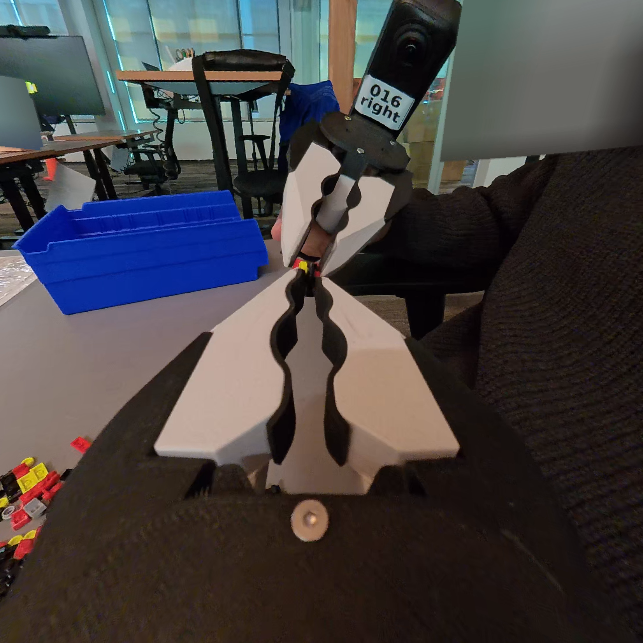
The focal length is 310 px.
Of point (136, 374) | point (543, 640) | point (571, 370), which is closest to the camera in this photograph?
point (543, 640)

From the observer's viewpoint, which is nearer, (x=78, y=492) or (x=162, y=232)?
(x=78, y=492)

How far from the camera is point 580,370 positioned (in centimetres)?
17.3

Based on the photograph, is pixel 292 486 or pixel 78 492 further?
pixel 292 486

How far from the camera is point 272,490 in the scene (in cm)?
22.6

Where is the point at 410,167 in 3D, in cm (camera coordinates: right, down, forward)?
(119.5, -207.6, 413.3)

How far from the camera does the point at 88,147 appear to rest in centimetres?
270.6

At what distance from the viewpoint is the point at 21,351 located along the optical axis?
13.90 inches

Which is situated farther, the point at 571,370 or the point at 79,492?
the point at 571,370

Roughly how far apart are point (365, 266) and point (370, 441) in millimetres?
356

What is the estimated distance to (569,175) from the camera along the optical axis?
9.22 inches

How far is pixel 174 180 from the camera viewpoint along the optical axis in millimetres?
4710

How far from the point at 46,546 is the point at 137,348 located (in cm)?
34.9

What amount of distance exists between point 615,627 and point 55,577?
0.264 feet

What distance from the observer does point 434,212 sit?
0.359 m

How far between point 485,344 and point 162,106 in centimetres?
205.1

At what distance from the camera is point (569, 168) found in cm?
23.7

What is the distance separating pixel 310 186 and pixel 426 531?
17.8cm

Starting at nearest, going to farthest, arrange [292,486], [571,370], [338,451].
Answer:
1. [338,451]
2. [571,370]
3. [292,486]

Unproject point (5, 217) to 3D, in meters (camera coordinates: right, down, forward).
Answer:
(-3.283, -1.086, 3.136)

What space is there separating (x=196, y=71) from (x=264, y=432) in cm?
172.7

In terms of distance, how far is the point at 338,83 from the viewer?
2.317 m

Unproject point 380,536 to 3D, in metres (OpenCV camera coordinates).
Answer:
(0.009, 0.033, 0.050)
